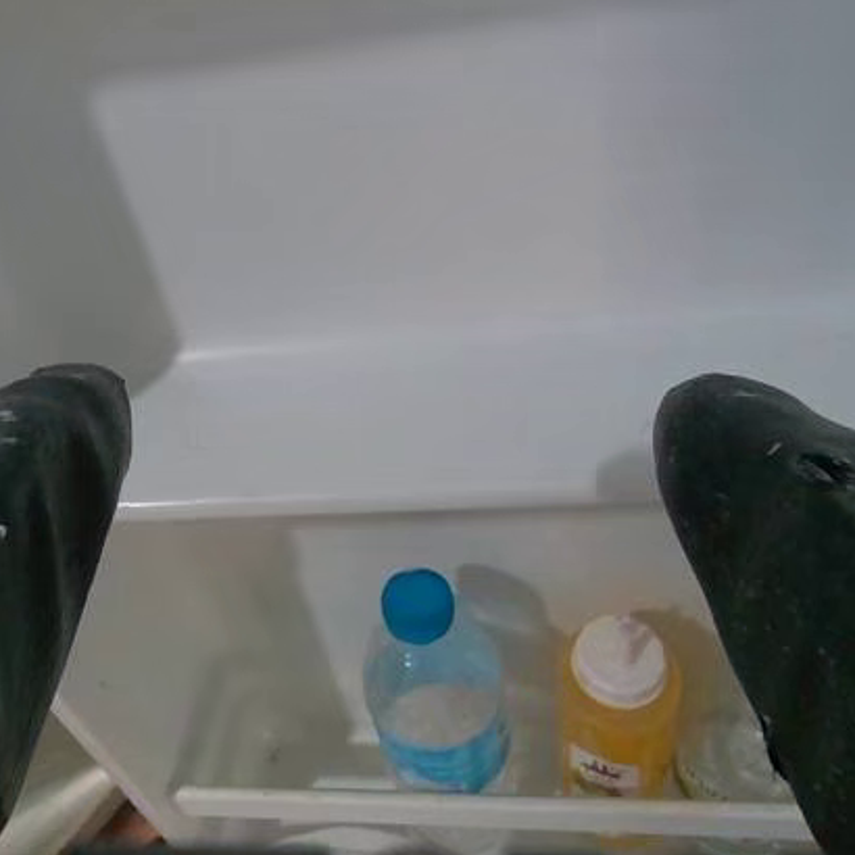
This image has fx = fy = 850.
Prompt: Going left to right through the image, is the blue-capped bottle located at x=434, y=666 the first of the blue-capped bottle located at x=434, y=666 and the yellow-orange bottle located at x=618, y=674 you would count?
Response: yes

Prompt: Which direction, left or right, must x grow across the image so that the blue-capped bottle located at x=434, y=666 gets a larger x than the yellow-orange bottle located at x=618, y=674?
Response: left

